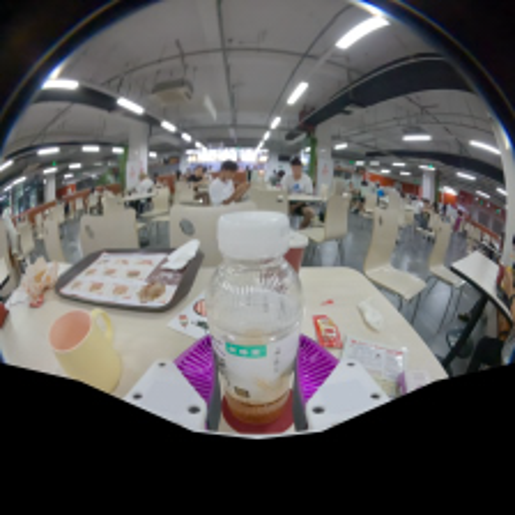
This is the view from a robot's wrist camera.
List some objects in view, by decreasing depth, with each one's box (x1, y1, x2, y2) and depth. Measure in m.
1. beige chair: [299, 195, 349, 262], 1.781 m
2. beige chair: [248, 186, 290, 216], 1.712 m
3. beige chair: [363, 207, 425, 322], 1.284 m
4. beige chair: [170, 202, 255, 267], 0.724 m
5. beige chair: [80, 209, 140, 255], 0.697 m
6. brown serving tray: [55, 248, 205, 313], 0.420 m
7. red paper cup: [285, 232, 308, 274], 0.358 m
8. red sauce packet: [313, 315, 343, 349], 0.298 m

